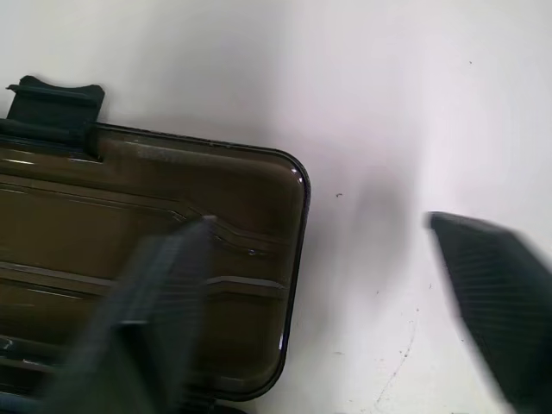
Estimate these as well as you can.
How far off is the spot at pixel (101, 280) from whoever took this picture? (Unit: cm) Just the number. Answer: 10.8
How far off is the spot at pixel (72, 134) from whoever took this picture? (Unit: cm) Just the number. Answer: 12.8
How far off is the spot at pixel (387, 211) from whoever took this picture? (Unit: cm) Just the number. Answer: 12.7
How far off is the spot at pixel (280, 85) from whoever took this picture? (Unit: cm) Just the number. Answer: 13.8
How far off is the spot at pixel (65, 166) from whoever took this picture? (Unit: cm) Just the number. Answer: 12.0
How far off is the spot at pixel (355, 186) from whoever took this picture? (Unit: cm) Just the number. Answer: 12.9
